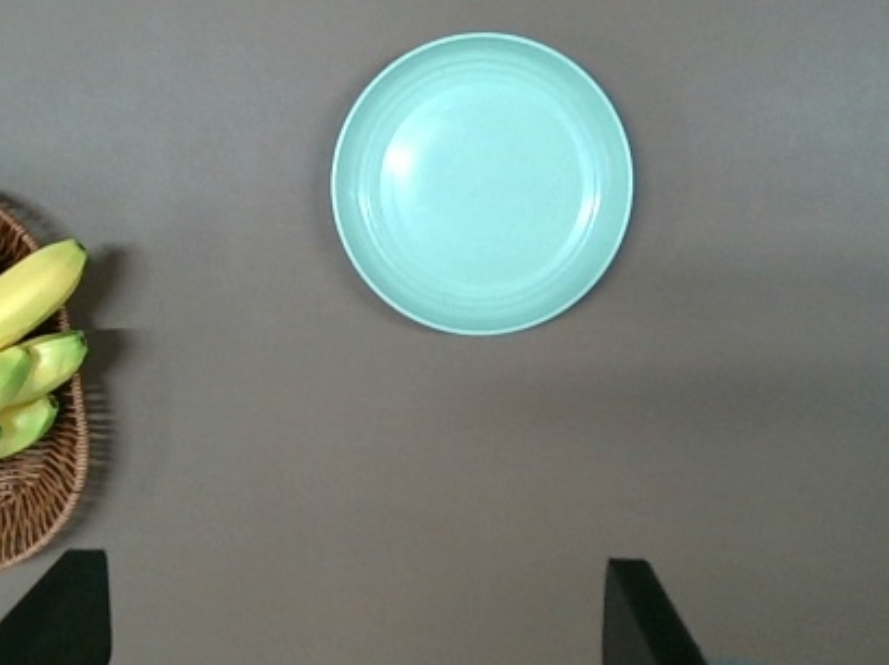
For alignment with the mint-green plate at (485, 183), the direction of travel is right.
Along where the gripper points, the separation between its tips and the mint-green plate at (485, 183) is 0.420 meters.
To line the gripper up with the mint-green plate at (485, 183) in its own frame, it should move 0.060 meters to the right and 0.096 meters up.
